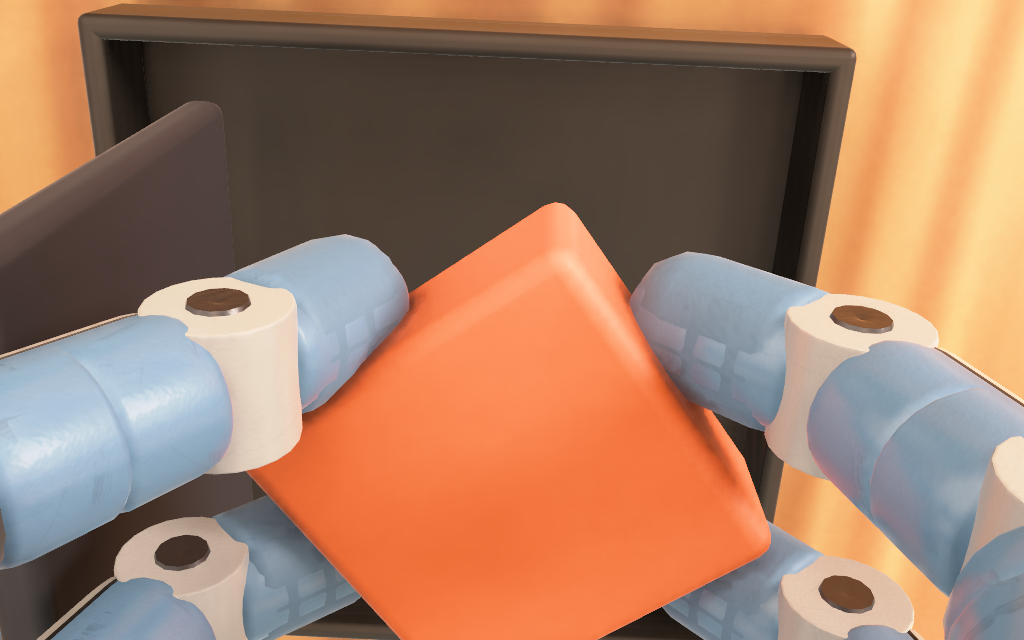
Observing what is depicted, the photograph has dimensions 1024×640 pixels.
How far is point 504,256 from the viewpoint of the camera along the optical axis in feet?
0.38

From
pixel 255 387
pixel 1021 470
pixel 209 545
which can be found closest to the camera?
pixel 1021 470

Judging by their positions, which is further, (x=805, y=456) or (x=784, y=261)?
(x=784, y=261)

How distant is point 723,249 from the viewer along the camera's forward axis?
0.23 m

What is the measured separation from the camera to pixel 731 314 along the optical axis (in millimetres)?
112

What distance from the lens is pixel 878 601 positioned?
0.396ft

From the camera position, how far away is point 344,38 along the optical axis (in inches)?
7.61

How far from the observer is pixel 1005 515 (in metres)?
0.08

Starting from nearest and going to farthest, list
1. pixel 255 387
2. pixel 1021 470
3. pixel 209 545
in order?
pixel 1021 470 → pixel 255 387 → pixel 209 545

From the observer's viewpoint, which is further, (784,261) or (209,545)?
(784,261)

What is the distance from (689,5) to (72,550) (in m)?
0.16

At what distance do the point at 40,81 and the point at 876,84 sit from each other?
0.19 m

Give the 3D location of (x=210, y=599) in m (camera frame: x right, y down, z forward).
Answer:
(-0.036, 0.034, 0.118)

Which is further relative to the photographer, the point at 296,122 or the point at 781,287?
the point at 296,122

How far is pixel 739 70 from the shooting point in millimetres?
216

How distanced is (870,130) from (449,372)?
15.1cm

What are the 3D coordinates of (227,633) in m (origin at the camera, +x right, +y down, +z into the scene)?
(-0.035, 0.039, 0.121)

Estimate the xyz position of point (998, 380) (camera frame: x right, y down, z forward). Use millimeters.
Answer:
(124, 15, 249)

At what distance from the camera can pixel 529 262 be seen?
110 mm

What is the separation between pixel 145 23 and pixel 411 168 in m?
0.06

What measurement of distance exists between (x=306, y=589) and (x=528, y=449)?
0.120 feet

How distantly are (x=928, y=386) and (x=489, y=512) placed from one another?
2.12 inches

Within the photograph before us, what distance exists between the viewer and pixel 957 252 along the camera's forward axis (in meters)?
0.23
